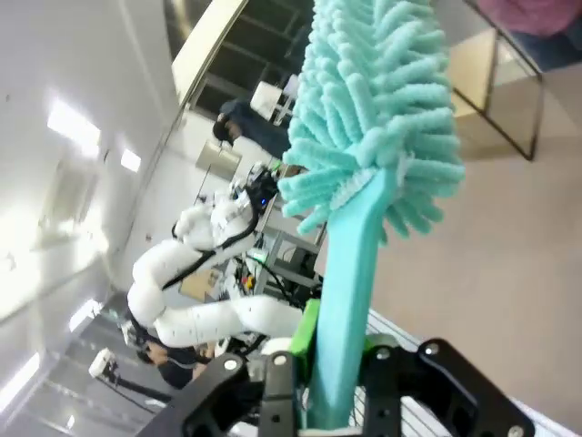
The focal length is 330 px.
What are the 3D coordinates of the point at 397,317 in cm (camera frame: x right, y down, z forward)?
(24.4, 19.3, 66.5)

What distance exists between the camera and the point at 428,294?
1.989 ft

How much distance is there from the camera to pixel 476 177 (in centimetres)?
58.9

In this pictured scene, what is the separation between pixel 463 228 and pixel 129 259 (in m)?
5.96

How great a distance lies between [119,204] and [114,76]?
2.33 meters

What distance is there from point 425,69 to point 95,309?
5.56 m

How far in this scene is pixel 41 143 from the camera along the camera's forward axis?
1775 millimetres

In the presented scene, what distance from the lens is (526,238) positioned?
42.9 centimetres

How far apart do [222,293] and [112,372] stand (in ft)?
8.61

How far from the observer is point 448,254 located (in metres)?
0.60

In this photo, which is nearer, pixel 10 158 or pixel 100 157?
pixel 10 158

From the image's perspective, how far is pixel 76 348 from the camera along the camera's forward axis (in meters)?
3.32

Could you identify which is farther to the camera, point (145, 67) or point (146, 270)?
point (145, 67)

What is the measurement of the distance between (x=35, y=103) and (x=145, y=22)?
56.02 inches

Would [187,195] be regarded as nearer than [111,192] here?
No

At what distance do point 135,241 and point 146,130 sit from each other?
222.8cm

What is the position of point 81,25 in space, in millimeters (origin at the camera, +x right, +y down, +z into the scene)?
(-1289, -1283, 1530)

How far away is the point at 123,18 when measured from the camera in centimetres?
200.1

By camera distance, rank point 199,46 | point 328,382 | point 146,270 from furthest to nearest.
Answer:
point 199,46, point 146,270, point 328,382

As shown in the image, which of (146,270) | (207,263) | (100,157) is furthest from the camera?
(100,157)

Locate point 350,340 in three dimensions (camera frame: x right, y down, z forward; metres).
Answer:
(0.023, 0.039, 0.107)

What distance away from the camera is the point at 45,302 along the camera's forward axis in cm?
272.2

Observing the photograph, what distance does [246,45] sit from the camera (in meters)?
5.47
